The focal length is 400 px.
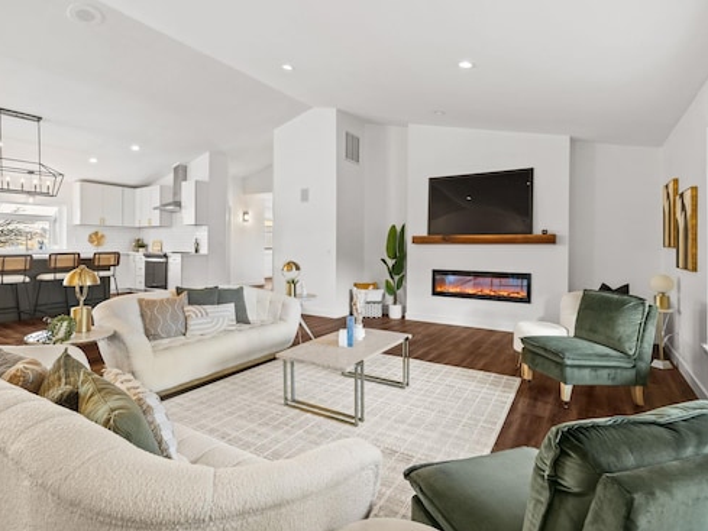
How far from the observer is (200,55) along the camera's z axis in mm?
4554

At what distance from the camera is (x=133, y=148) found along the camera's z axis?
22.8 feet

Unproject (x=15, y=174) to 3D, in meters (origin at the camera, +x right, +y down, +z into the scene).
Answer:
(-5.73, -1.54, 6.38)

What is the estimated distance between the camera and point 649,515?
80cm

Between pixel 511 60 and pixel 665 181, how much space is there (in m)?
3.20

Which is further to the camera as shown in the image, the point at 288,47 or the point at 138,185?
the point at 138,185

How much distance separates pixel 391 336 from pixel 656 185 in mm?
4234

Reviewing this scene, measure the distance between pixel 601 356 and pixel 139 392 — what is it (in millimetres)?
3110

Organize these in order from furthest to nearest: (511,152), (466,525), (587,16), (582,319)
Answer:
(511,152) > (582,319) > (587,16) > (466,525)

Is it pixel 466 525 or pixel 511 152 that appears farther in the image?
pixel 511 152

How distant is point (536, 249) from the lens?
5.62 metres

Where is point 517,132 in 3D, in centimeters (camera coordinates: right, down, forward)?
(221, -183, 556)

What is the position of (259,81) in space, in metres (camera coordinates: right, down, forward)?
(-1.30, -2.52, 5.32)

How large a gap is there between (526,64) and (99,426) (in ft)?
11.4

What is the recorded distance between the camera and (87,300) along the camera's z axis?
20.5 feet

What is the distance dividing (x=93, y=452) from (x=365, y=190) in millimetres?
6518

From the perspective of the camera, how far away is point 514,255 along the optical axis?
227 inches

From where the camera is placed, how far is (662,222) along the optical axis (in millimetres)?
5204

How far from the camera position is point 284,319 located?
4.21 m

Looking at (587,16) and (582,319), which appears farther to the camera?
(582,319)

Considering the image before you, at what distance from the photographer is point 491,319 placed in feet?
19.5

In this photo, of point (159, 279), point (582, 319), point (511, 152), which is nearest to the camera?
point (582, 319)

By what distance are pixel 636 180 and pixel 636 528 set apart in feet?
19.0
